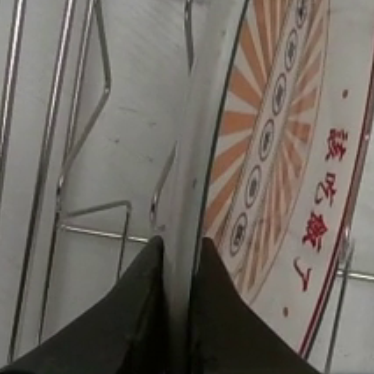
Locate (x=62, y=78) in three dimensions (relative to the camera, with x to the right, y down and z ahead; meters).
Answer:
(-0.053, -0.046, 0.292)

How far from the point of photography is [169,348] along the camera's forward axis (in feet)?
0.395

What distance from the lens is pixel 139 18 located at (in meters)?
0.289

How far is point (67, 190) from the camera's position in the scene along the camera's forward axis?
0.298m

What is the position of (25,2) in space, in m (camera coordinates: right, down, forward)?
(-0.067, -0.077, 0.289)

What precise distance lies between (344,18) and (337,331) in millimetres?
155

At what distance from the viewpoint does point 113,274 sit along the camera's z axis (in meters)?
0.302

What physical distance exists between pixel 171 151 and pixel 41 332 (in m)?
0.098

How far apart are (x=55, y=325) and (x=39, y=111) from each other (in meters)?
0.094

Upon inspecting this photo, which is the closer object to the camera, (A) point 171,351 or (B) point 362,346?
(A) point 171,351

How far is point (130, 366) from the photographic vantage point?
0.084 m

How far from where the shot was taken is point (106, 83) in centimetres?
29.2

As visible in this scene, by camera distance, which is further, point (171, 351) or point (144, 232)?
point (144, 232)

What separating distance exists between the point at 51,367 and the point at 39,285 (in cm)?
22.7

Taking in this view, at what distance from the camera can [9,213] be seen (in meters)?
0.298

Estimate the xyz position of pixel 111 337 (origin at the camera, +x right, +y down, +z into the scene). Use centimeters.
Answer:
(-1.0, 2.0, 9.2)

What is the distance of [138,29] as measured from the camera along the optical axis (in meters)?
0.290

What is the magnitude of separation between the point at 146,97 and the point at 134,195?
0.042 meters

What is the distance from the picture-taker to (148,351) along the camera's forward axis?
10.2 centimetres

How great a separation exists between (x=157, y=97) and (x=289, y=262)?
115 mm
